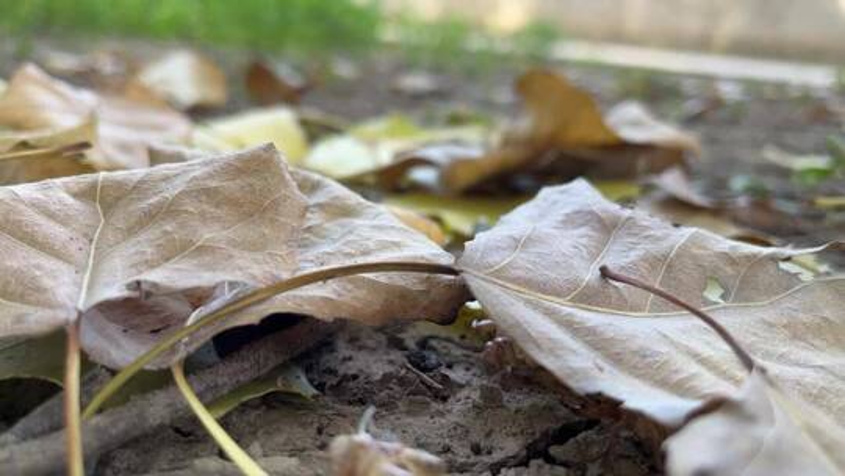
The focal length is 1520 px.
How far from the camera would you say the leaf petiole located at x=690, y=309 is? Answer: Close to 260 mm.
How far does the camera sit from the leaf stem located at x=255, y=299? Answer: Somewhere near 262 mm.
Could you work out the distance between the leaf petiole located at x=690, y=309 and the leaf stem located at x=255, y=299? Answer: Looks like 75 mm.
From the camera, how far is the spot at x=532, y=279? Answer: Somewhere near 277 mm.
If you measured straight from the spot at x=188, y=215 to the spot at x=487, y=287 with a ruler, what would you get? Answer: Close to 56 mm.
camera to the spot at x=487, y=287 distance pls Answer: I'd say 274 mm.
